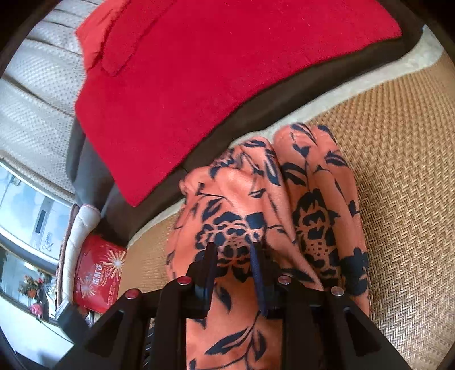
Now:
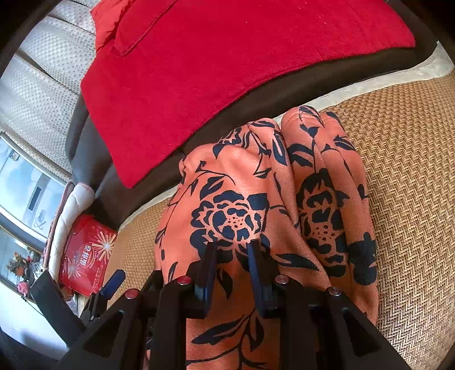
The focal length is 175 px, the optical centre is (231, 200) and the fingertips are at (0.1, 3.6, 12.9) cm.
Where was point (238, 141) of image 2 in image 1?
[232, 162]
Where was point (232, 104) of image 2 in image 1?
[226, 119]
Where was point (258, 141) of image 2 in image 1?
[251, 161]
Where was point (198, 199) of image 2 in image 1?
[200, 223]
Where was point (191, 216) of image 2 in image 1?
[195, 239]
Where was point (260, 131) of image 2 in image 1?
[252, 152]
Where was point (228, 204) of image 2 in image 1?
[227, 225]
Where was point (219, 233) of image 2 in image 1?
[220, 253]
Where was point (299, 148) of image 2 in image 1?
[292, 166]
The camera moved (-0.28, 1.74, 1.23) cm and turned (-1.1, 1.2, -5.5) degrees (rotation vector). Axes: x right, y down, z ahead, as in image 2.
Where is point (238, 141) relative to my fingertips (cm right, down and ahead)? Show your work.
In image 1: (232, 162)
Lens distortion: too large to triangulate
Depth: about 15.5 cm
Right of the camera: about 0.6 cm
Down from the camera: about -5.4 cm
From the fingertips = (right, down, depth) - fingertips = (0.6, -5.4, 15.5) - (0.1, 3.6, 12.9) = (0.5, -9.0, 2.6) cm
Is that point where the fingertips would close? no
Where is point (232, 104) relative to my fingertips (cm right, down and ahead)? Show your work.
In image 1: (226, 119)
Lens distortion: too large to triangulate
Depth: about 29.1 cm
Right of the camera: about 0.1 cm
Down from the camera: about -17.7 cm
From the fingertips = (right, down, depth) - fingertips = (0.1, -17.7, 29.1) - (0.1, 3.6, 12.9) = (0.0, -21.3, 16.2) cm
Is that point where the fingertips would close? no
